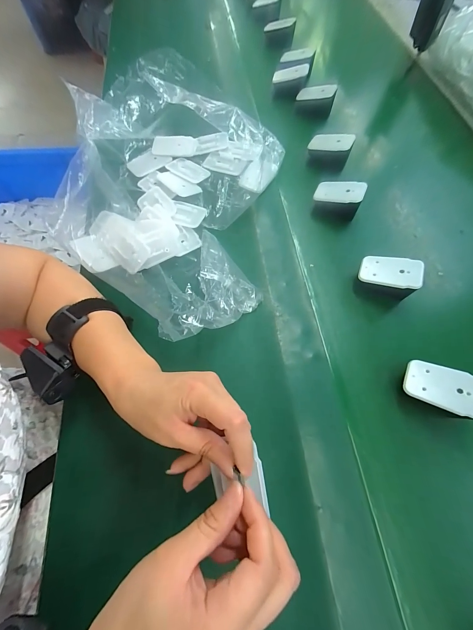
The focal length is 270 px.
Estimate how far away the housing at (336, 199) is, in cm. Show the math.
Endpoints: (312, 198), (363, 198)
Real size ~ 7.6 cm
Size in the image = 363 - 312 = 51 px
Depth = focal length * real size / size in the image = 270 * 7.6 / 51 = 40.2 cm
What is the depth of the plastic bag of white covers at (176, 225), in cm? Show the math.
Endpoints: (171, 50), (171, 340)
Real size ~ 37.3 cm
Size in the image = 340 - 50 = 290 px
Depth = focal length * real size / size in the image = 270 * 37.3 / 290 = 34.7 cm
